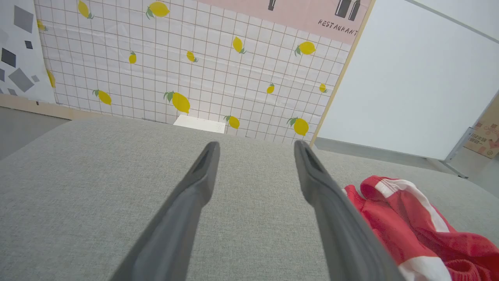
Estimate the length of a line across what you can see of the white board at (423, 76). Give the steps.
Physical size ≈ 77.6 cm
Edge pixels: (391, 150), (448, 20)
Size in pixels = √((448 − 391)² + (150 − 20)²) = 142 px
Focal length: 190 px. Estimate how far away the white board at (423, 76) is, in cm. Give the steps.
Depth = focal length × physical size ÷ size in pixels = 190 × 77.6 ÷ 142 = 103.8 cm
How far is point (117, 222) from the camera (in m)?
0.204
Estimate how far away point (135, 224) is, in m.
0.206
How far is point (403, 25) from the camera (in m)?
0.906
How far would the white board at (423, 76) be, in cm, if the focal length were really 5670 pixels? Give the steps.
Depth = focal length × physical size ÷ size in pixels = 5670 × 77.6 ÷ 142 = 3098.5 cm
